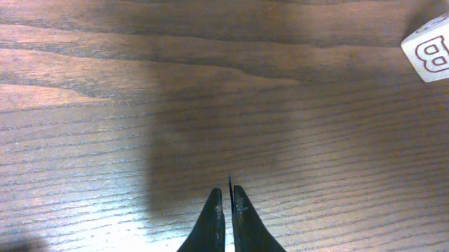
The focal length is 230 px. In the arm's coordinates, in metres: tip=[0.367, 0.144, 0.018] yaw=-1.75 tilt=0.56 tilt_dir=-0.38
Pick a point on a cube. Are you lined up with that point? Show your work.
Cube: pixel (424, 45)
Going straight down, the gripper lands at: (216, 196)
Error right in the image ≈ 0.115 m
Error up in the image ≈ 0.084 m
Image right, in the arm's axes = (cos(yaw), sin(yaw)) = (cos(-1.75), sin(-1.75)) = (-0.178, -0.984)
Image up, in the arm's axes = (-sin(yaw), cos(yaw)) = (0.984, -0.178)
Move = error right × image right + error up × image up = 0.115 × (-0.178, -0.984) + 0.084 × (0.984, -0.178) = (0.062, -0.128) m
Goal = tip + move = (0.367, 0.144) + (0.062, -0.128) = (0.429, 0.016) m
Length of the move = √(0.062² + (-0.128)²) = 0.142 m
Lined up (within 0.02 m)? 0.142 ≥ 0.02, so no
